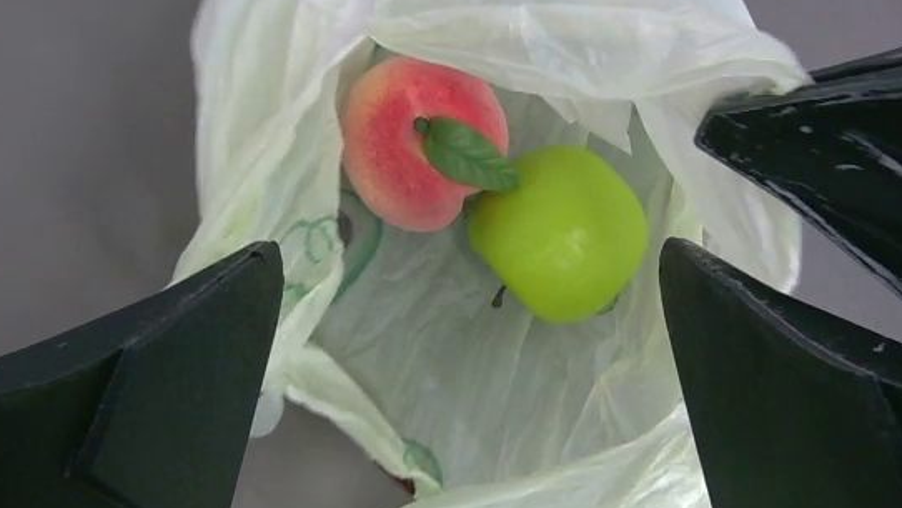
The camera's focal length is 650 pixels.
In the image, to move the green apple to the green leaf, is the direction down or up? up
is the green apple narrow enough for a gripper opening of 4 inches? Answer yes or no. yes
